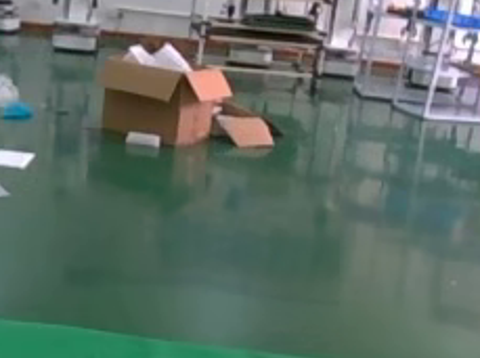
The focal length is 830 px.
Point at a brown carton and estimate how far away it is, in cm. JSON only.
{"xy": [149, 99], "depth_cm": 419.6}
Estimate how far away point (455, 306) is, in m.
3.046
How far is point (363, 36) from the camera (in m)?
6.757
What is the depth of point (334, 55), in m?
6.809
